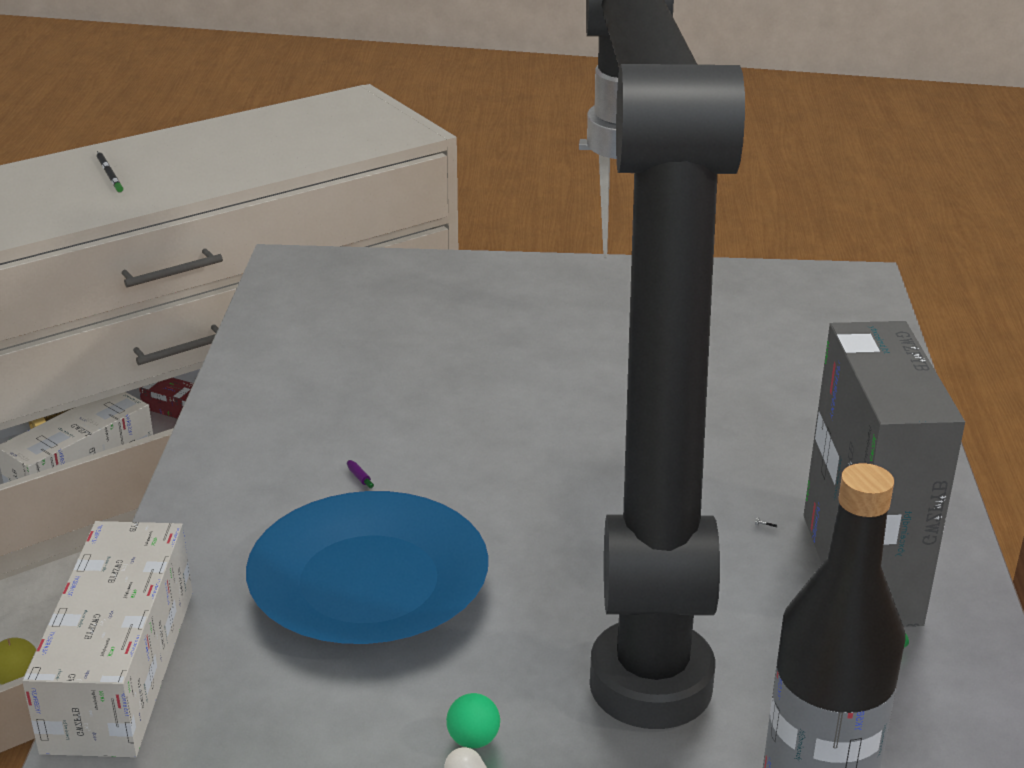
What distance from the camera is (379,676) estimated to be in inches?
45.44

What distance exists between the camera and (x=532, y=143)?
362.7cm

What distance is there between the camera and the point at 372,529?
130.3 cm

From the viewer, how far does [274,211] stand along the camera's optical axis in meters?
1.991

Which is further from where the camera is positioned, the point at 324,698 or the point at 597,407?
the point at 597,407

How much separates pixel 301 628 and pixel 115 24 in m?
3.588

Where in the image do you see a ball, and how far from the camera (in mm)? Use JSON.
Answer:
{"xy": [473, 720], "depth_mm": 1067}

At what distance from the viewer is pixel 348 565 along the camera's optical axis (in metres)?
1.264

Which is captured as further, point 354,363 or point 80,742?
point 354,363

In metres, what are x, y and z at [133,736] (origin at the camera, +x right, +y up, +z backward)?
(-0.274, -0.256, -1.070)

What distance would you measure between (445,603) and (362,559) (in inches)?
3.97

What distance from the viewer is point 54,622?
109.5cm

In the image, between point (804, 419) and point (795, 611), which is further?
point (804, 419)

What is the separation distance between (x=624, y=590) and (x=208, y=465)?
51.0 cm

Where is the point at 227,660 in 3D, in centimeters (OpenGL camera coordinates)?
(-22.5, -21.9, -116.9)

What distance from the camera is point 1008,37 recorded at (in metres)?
3.913

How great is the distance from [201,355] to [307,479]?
0.704 meters

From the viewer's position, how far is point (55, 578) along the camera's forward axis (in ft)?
6.978
